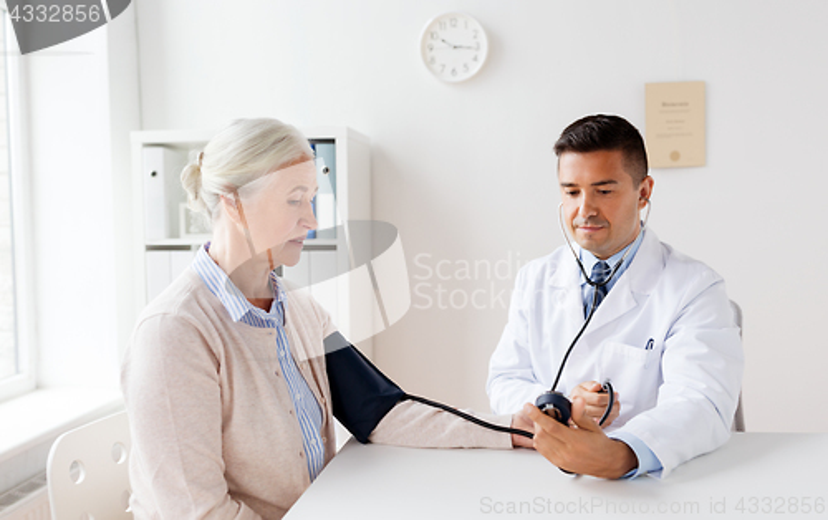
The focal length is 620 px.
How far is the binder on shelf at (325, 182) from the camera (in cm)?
194.8
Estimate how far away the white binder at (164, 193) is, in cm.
200.2
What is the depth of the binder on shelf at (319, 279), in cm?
197.1
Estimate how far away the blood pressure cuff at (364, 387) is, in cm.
113.2
